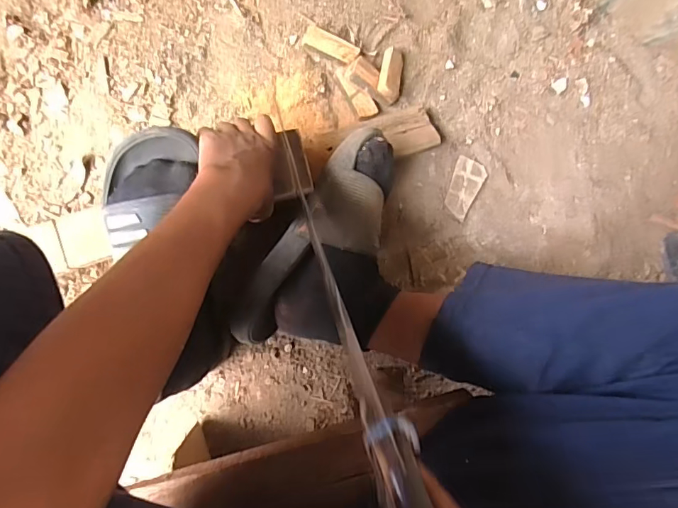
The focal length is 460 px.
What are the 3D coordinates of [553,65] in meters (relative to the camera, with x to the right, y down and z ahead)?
(0.282, -0.248, 0.603)

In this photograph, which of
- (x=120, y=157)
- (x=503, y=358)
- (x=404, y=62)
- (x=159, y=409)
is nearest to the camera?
(x=503, y=358)

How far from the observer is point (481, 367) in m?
0.390

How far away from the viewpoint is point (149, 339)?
0.789 feet

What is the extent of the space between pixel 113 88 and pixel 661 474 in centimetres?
63.9

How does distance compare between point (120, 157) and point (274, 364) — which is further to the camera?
point (274, 364)

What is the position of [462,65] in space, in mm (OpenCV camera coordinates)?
(161, -246, 598)

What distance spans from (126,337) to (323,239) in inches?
10.57

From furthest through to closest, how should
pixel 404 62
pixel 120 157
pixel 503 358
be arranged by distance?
pixel 404 62
pixel 120 157
pixel 503 358

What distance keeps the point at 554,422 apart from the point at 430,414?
9.9cm

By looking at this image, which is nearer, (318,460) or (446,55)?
(318,460)

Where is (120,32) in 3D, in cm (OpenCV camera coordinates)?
(-26.3, -26.7, 55.3)

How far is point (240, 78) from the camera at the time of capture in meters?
0.562

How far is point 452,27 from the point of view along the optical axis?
1.956 feet

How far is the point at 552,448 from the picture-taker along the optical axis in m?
0.340

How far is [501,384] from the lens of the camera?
1.246ft

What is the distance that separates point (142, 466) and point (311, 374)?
22.1cm

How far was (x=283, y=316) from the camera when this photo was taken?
1.656 ft

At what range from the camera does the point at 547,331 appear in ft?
1.205

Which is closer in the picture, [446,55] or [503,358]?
[503,358]

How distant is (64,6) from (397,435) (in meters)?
0.618

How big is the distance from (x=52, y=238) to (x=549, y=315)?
503 mm

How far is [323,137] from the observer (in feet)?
1.772
